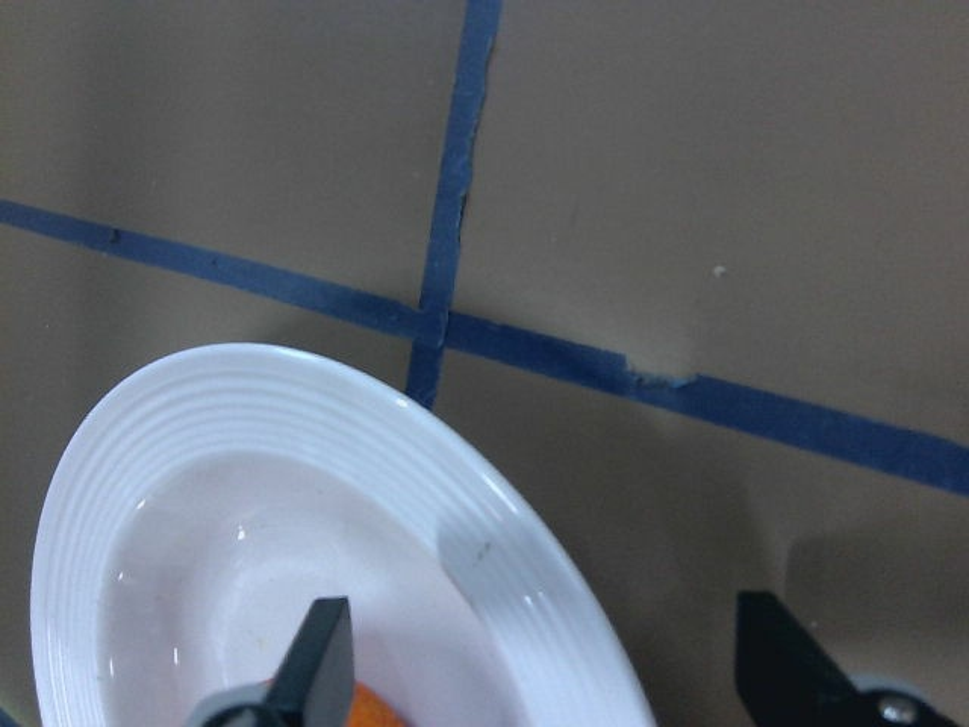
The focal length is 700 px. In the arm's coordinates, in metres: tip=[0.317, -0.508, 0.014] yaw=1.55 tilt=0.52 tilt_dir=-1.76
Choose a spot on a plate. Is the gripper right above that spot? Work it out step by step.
Plate: pixel (247, 480)
Where the gripper would land: (539, 617)
Offset right in the picture: about -0.089 m
Offset up in the picture: about 0.026 m
Picture right, in the arm's axes = (cos(yaw), sin(yaw)) = (cos(1.55), sin(1.55)) = (0.021, 1.000)
Picture up, in the arm's axes = (-sin(yaw), cos(yaw)) = (-1.000, 0.021)
Move = offset right * picture right + offset up * picture up = -0.089 * (0.021, 1.000) + 0.026 * (-1.000, 0.021) = (-0.028, -0.088) m
Goal = tip + move = (0.317, -0.508) + (-0.028, -0.088) = (0.289, -0.596) m
Distance to move = sqrt((-0.028)^2 + (-0.088)^2) = 0.092 m
Lined up (within 0.02 m)? 0.092 >= 0.02, so no
